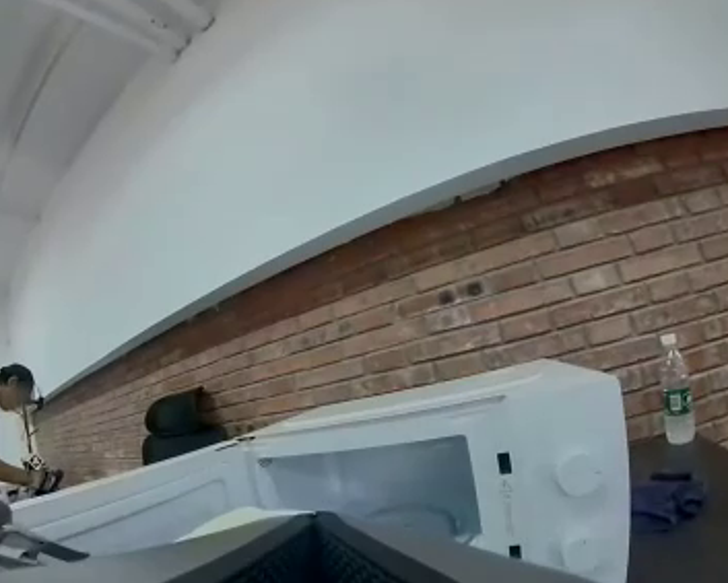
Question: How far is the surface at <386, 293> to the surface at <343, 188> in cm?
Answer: Roughly 30.0 cm.

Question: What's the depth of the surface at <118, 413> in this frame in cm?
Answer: Approximately 138.2 cm.

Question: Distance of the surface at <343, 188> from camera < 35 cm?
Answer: no

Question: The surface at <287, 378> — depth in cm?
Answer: The camera is 95.3 cm from the surface at <287, 378>.

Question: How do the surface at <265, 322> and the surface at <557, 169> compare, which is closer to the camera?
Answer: Pretty sure it's the surface at <557, 169>.

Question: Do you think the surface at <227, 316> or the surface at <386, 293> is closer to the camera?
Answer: That's the surface at <386, 293>.

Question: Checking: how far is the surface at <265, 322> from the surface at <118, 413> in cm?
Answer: About 127.4 cm.

